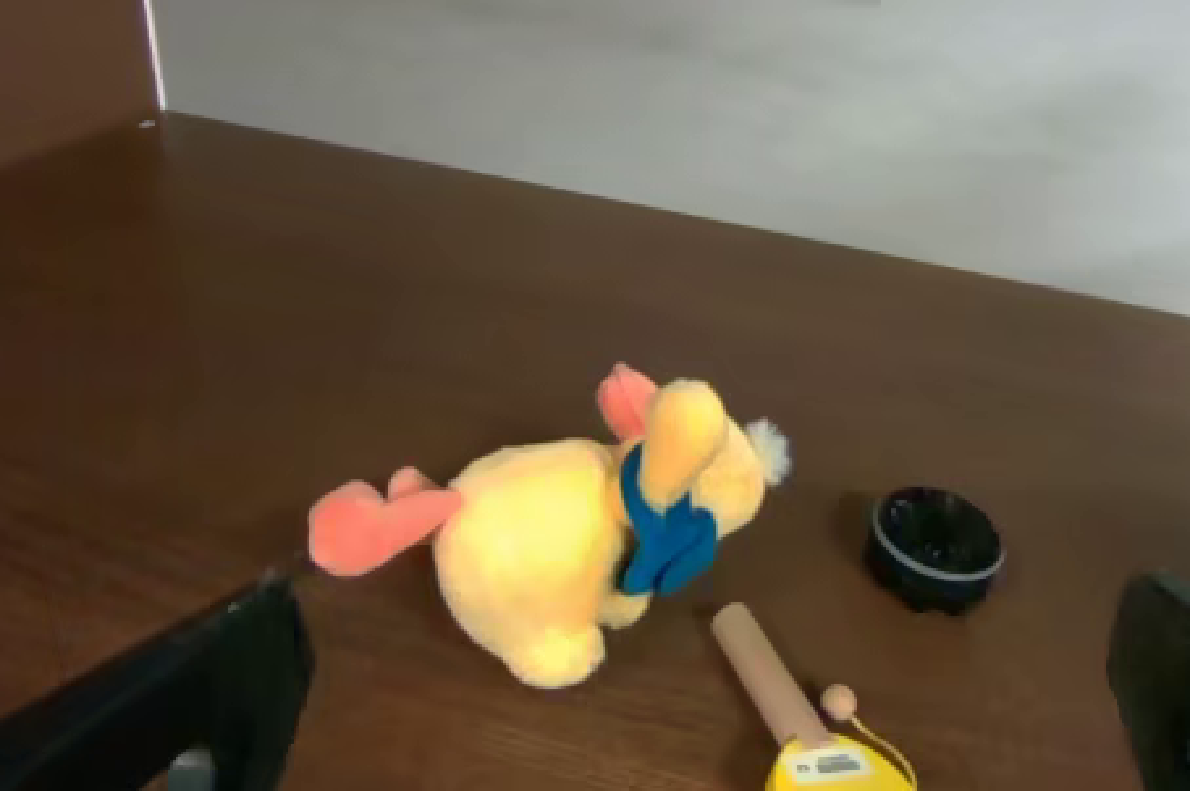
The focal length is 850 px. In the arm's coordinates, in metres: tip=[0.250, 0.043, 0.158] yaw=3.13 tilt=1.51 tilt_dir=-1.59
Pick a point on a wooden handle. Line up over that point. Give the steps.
Wooden handle: at (774, 690)
Going straight down, the gripper lands: below the image
Gap right in the image ~ 0.043 m
Gap up in the image ~ 0.116 m
Image right, in the arm's axes = (cos(yaw), sin(yaw)) = (cos(3.13), sin(3.13)) = (-1.000, 0.012)
Image up, in the arm's axes = (-sin(yaw), cos(yaw)) = (-0.012, -1.000)
Move = gap right * image right + gap up * image up = 0.043 * (-1.000, 0.012) + 0.116 * (-0.012, -1.000) = (-0.044, -0.115) m
Target = tip + move = (0.250, 0.043) + (-0.044, -0.115) = (0.206, -0.072) m
Distance to move = sqrt((-0.044)**2 + (-0.115)**2) = 0.123 m
Lined up before the move (within 0.02 m)? 0.123 >= 0.02, so no
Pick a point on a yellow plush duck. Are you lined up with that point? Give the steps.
Yellow plush duck: at (575, 525)
Going straight down, the gripper lands: below the image
Gap right in the image ~ -0.028 m
Gap up in the image ~ 0.135 m
Image right, in the arm's axes = (cos(yaw), sin(yaw)) = (cos(3.13), sin(3.13)) = (-1.000, 0.012)
Image up, in the arm's axes = (-sin(yaw), cos(yaw)) = (-0.012, -1.000)
Move = gap right * image right + gap up * image up = -0.028 * (-1.000, 0.012) + 0.135 * (-0.012, -1.000) = (0.026, -0.135) m
Target = tip + move = (0.250, 0.043) + (0.026, -0.135) = (0.276, -0.092) m
Distance to move = sqrt(0.026**2 + (-0.135)**2) = 0.137 m
Lined up (within 0.02 m)? 0.137 >= 0.02, so no
